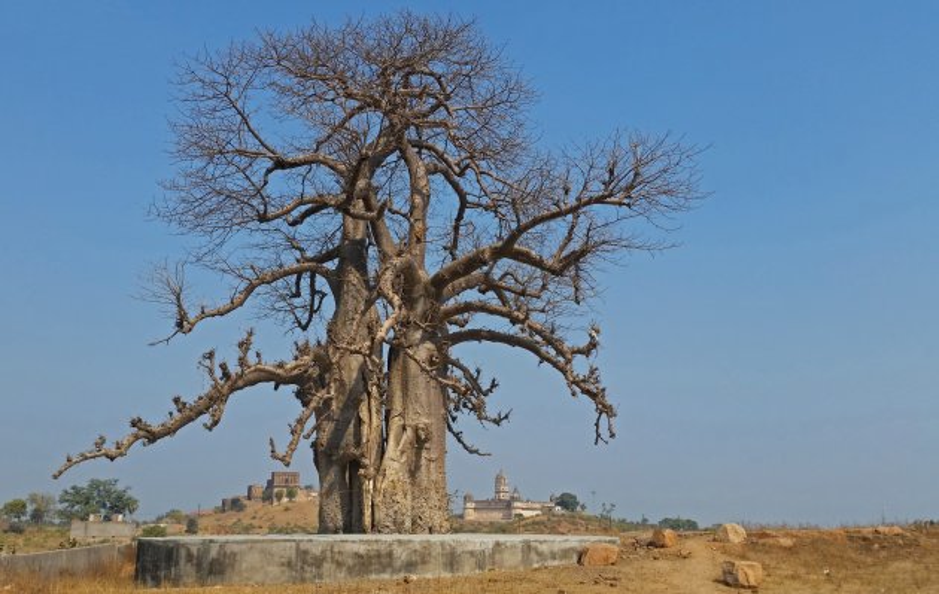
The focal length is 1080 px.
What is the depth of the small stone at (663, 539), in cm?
1371.5
